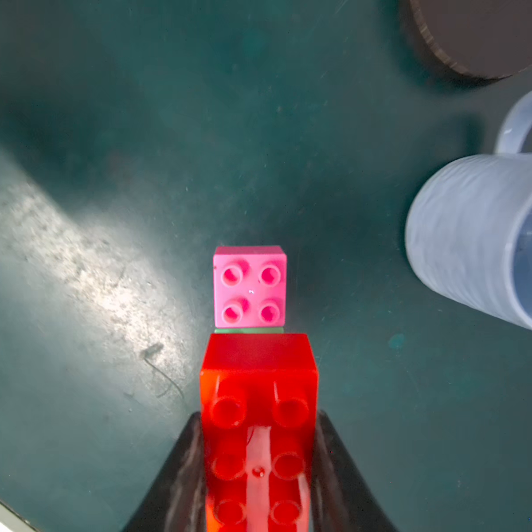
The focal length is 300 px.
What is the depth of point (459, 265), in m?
0.180
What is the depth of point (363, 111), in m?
0.220
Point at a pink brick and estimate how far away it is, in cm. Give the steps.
Location: (250, 268)
Endpoints: (214, 287), (286, 286)
Size in pixels = √((286 − 214)² + (287 − 286)²) = 72 px
Actual size ≈ 2.3 cm
Distance = focal length × actual size / size in pixels = 300 × 2.3 / 72 = 9.6 cm
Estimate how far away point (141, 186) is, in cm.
21.8
